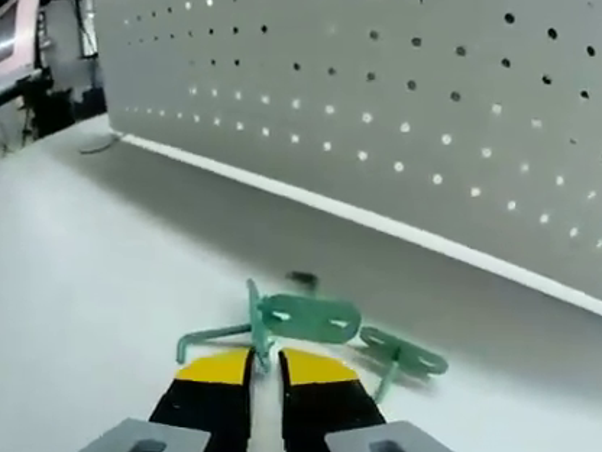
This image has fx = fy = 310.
Is distance camera to the spot at pixel (460, 64) smaller than 3 in? Return a boolean.

False

how far away is the spot at pixel (314, 134) from the camera in this shot

7.9 in.

If I'm looking through this camera, how far away is the spot at pixel (304, 151)?

8.4 in.

farther from camera: the spot at pixel (262, 48) or the spot at pixel (149, 293)?

The spot at pixel (262, 48).

In this image, is the spot at pixel (514, 304) over 3 in away from the camera? Return a boolean.

True

depth of the spot at pixel (337, 73)

6.7 in.

